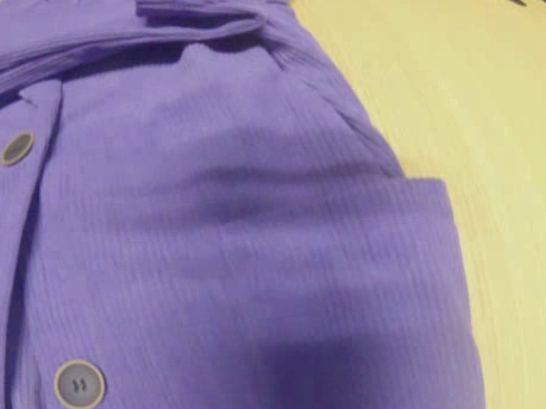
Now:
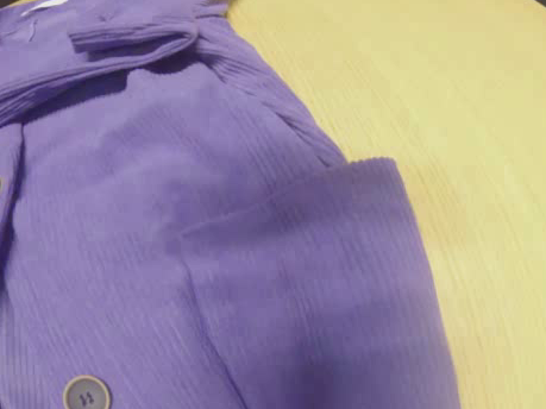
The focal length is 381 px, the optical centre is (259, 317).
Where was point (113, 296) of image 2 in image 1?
[146, 277]
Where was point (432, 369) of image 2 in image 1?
[456, 386]
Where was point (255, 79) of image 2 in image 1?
[318, 73]
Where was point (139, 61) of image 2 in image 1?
[202, 35]
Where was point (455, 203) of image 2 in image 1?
[492, 227]
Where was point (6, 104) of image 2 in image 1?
[50, 58]
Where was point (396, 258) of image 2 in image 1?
[439, 275]
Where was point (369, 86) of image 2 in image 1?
[424, 98]
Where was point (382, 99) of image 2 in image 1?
[435, 113]
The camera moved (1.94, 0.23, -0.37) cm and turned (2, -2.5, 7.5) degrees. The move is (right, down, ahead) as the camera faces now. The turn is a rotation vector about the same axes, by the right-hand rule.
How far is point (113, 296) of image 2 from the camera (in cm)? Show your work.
Match in image 1: (146, 277)
Lens distortion: too large to triangulate
Depth ≈ 13.7 cm
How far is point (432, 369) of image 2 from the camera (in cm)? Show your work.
Match in image 1: (456, 386)
Lens distortion: too large to triangulate
Depth ≈ 12.1 cm
